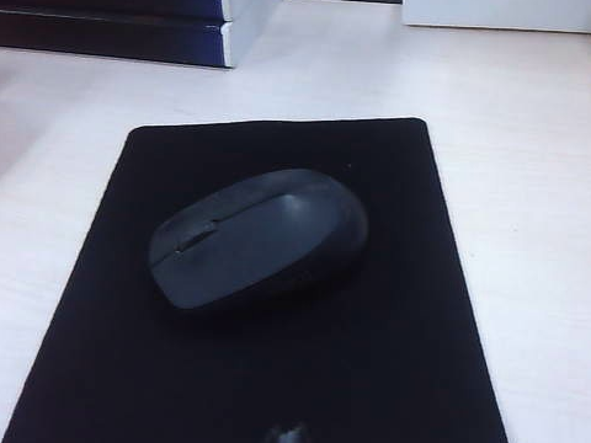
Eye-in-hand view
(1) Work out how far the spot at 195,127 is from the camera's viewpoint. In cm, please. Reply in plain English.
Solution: The camera is separated from the spot at 195,127 by 35.3 cm.
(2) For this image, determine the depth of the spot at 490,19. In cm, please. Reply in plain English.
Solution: The camera is separated from the spot at 490,19 by 41.5 cm.
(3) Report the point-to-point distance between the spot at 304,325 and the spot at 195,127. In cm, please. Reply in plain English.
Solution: Straight-line distance, the spot at 304,325 to the spot at 195,127: 16.7 cm.
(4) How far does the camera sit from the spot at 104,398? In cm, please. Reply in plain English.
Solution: From where the picture was taken, the spot at 104,398 is about 22.3 cm away.
